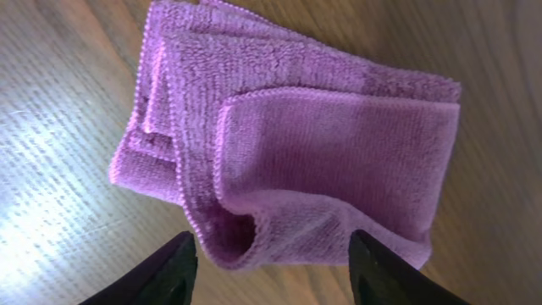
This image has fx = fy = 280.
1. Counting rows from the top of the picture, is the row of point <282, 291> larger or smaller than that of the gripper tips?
larger
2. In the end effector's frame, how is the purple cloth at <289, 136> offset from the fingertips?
right: 1.0 cm, up: 2.2 cm, forward: 5.2 cm
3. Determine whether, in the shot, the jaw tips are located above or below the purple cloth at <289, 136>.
below
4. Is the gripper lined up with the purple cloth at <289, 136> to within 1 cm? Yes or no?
no
